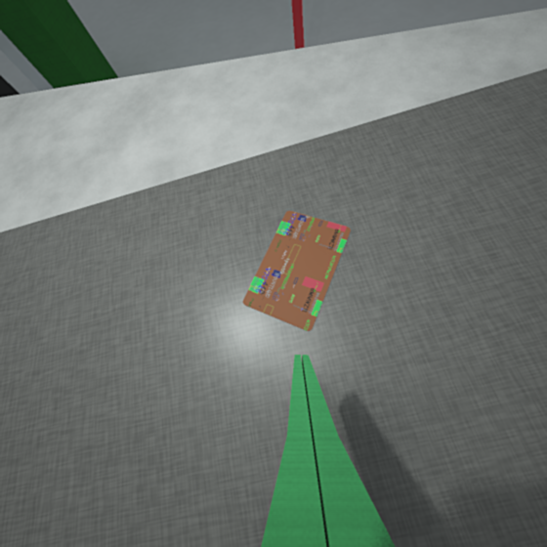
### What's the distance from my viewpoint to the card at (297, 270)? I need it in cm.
19.5 cm

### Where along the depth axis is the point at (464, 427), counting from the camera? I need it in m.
0.145 m

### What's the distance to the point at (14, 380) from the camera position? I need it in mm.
199 mm

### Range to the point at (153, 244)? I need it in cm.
22.6 cm

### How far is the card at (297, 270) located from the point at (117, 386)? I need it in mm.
152 mm

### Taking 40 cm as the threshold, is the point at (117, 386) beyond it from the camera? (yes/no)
no

